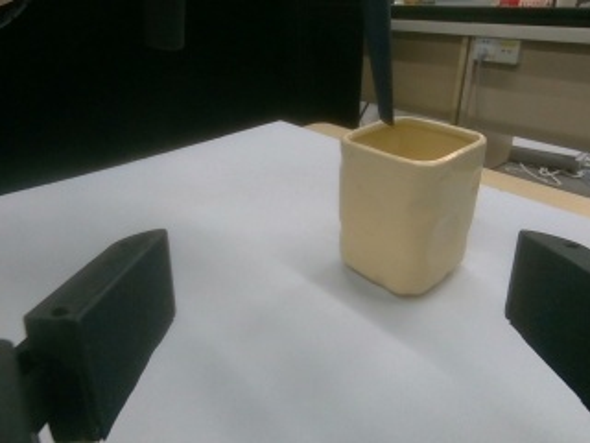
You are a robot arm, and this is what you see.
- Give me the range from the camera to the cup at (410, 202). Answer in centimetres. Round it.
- Approximately 25cm.
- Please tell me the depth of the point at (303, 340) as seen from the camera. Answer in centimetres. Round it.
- Approximately 26cm.
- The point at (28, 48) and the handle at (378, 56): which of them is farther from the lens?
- The point at (28, 48).
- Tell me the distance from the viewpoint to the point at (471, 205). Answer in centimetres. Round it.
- Approximately 28cm.
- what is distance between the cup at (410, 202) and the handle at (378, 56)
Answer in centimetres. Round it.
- Approximately 9cm.
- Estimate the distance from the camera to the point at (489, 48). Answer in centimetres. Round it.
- Approximately 149cm.
